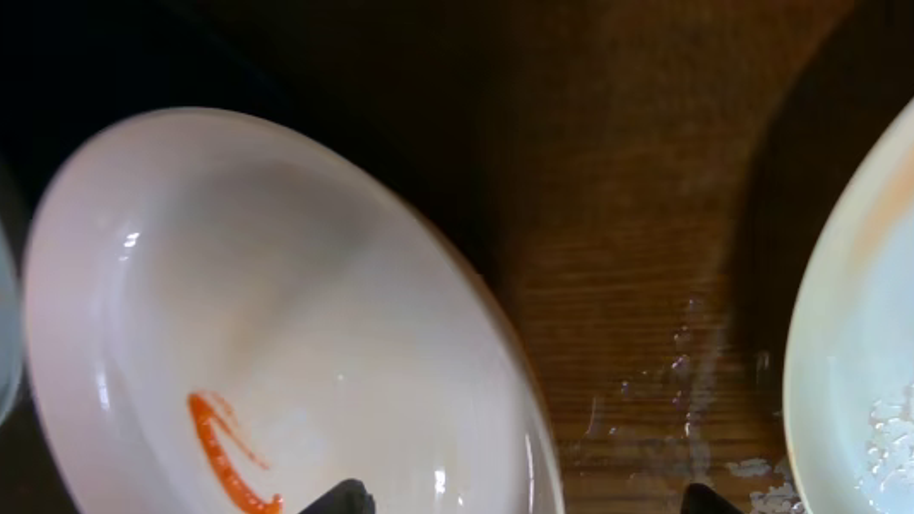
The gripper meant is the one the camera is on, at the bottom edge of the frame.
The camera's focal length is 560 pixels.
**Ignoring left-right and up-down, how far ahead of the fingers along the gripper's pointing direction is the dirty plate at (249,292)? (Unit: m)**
0.088 m.

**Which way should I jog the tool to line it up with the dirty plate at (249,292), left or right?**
Left.

